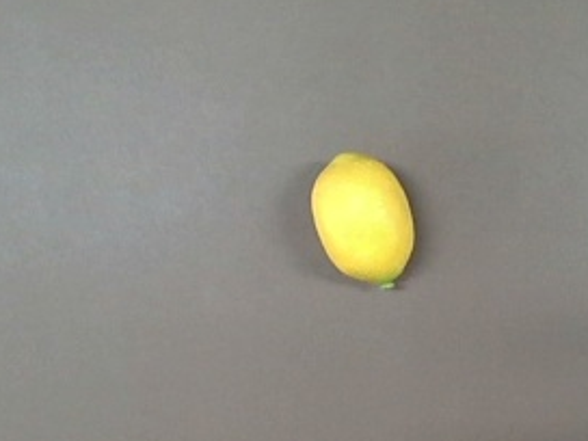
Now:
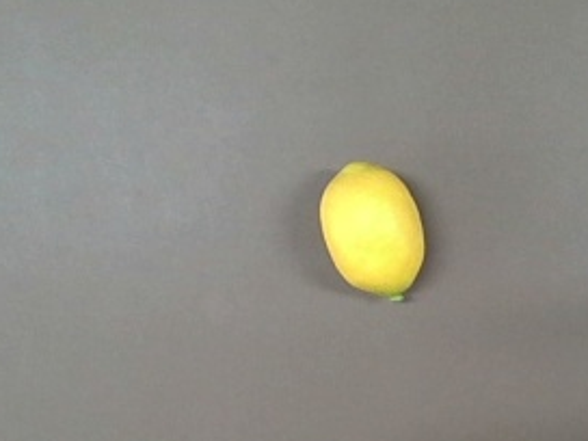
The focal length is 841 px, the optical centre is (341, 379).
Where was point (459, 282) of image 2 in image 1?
[449, 270]
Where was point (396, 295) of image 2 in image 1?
[387, 282]
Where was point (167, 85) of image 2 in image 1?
[161, 80]
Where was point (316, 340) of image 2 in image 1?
[310, 329]
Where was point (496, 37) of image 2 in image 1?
[482, 30]
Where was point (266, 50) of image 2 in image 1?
[258, 46]
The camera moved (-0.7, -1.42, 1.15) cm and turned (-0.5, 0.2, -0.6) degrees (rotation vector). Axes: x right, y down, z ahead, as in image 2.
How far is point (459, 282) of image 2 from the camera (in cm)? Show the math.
In image 1: (449, 270)
Lens distortion: small
Corrected for the turn = (449, 270) rotated by (0.5, -0.2, 0.6) degrees = (447, 264)
Shift in y = 264 - 282 = -18 px
Pixels from centre = 264 - 379 = -115 px
Depth = (focal length * move down - pixels from centre * move ahead) / shift = (841 * (-1.42) - (-115) * 1.15) / (-18) = (-1194.22 - (-132.25)) / (-18) = -1061.97 / (-18) = 59.0 cm
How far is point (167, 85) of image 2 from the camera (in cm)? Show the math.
In image 1: (161, 80)
Lens distortion: small
Corrected for the turn = (161, 80) rotated by (0.5, -0.2, 0.6) degrees = (161, 70)
Shift in y = 70 - 85 = -15 px
Pixels from centre = 70 - 379 = -309 px
Depth = (focal length * move down - pixels from centre * move ahead) / shift = (841 * (-1.42) - (-309) * 1.15) / (-15) = (-1194.22 - (-355.35)) / (-15) = -838.87 / (-15) = 55.9 cm
